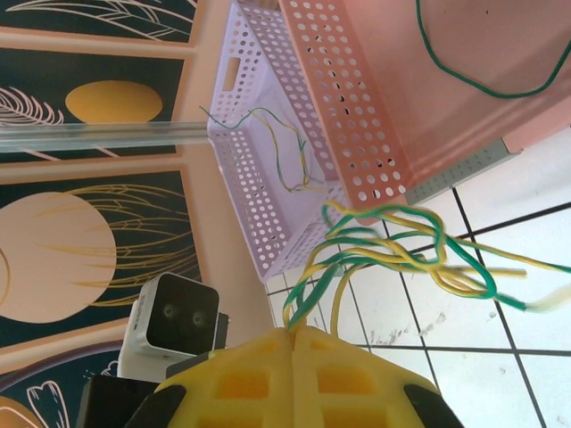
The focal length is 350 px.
Depth reading at the pink basket at pixel x=375, y=107, in inches?
It's roughly 14.2 inches from the lens.
Judging by depth only, is the point at x=142, y=67 nearer to the viewer than the point at x=207, y=166?
yes
please estimate depth for the lilac basket at pixel x=259, y=178
[inches]
Roughly 25.4 inches.
Give me the range from the camera to the point at x=109, y=305. [inches]
Around 27.6 inches.
